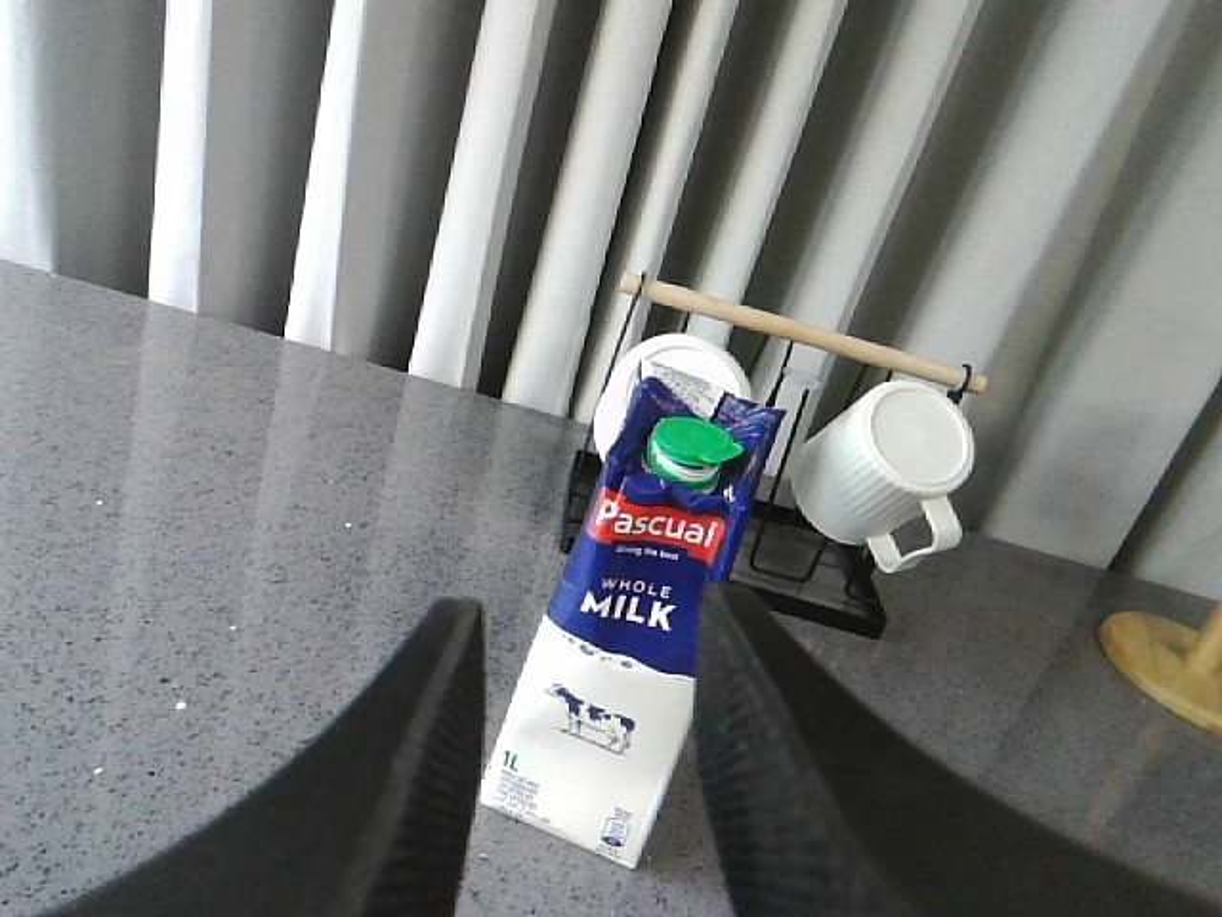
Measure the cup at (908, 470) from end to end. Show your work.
True size ≈ 11.5 cm
Endpoints: (829, 536), (966, 424)
Size in the image = √((966 − 829)² + (536 − 424)²) = 177 px
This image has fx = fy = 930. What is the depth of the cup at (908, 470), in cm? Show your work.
Depth = focal length × true size / size in the image = 930 × 11.5 / 177 = 60.4 cm
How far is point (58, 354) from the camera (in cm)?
66.2
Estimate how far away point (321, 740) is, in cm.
8.1
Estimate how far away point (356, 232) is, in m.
0.75
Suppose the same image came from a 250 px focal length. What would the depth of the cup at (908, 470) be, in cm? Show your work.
Depth = focal length × true size / size in the image = 250 × 11.5 / 177 = 16.2 cm
